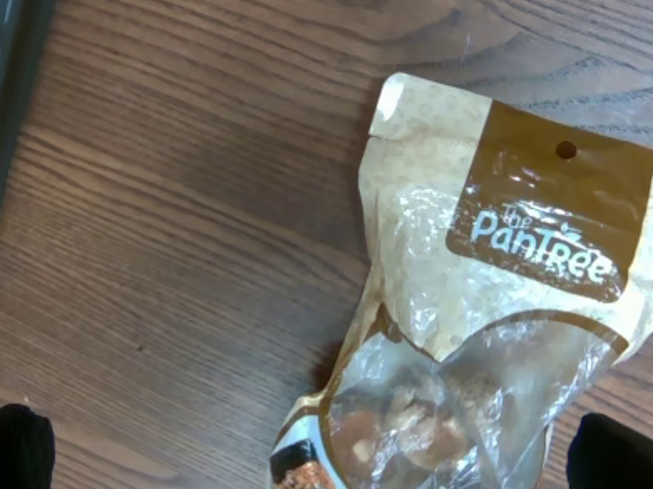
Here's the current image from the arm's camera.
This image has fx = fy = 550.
The Euclidean distance from the gripper fingertips to the brown Pantree snack pouch is 156 millimetres.
